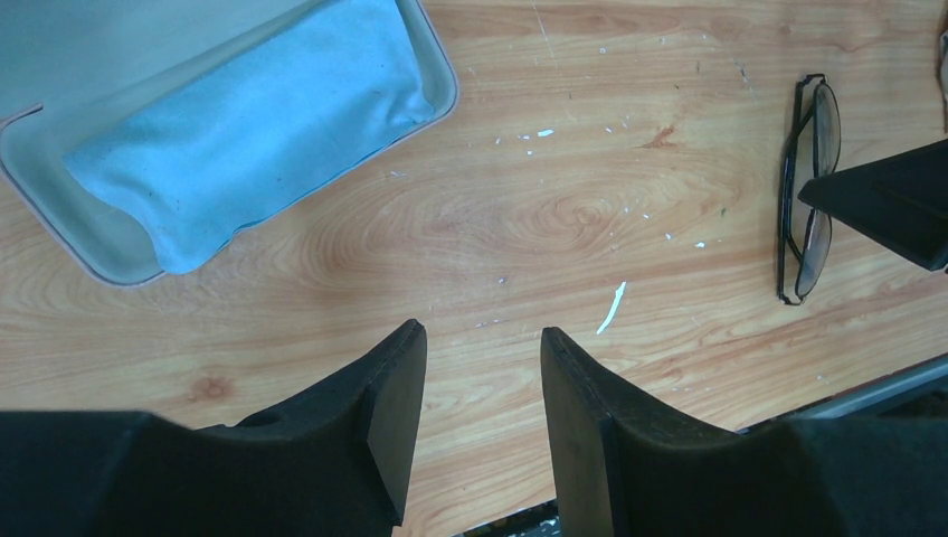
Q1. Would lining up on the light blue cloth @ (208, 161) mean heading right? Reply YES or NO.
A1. NO

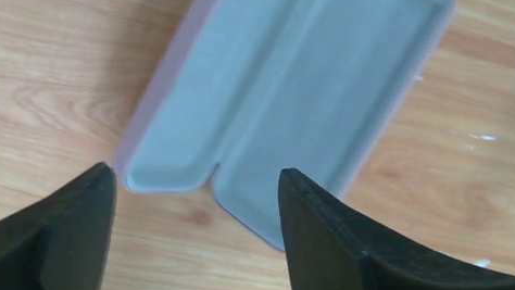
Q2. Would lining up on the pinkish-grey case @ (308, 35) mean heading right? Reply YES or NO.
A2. YES

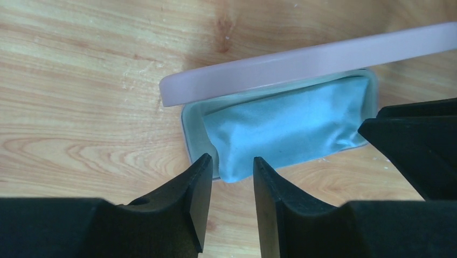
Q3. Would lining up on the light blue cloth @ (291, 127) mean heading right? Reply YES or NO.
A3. YES

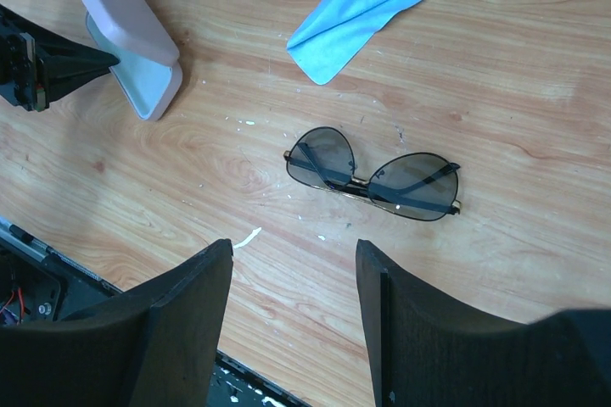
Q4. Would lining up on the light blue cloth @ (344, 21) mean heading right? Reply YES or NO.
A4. YES

